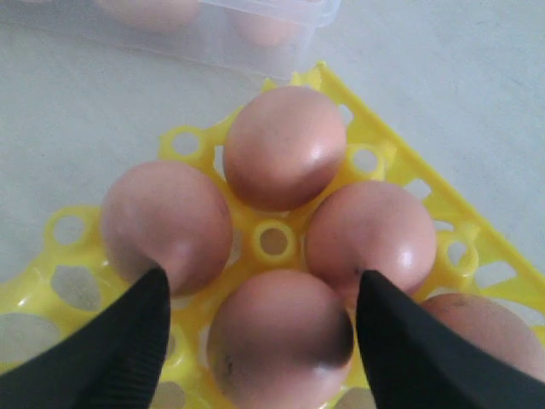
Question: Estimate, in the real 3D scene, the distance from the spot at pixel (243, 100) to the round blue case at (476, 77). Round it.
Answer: No round blue case in view, so I can't say.

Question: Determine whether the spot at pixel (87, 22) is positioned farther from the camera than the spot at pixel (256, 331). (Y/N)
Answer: Y

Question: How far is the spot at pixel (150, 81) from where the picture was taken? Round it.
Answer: Approx. 21cm

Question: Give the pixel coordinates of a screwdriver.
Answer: I can't find the screwdriver in this picture.

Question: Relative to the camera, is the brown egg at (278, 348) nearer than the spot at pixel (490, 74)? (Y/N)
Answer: Y

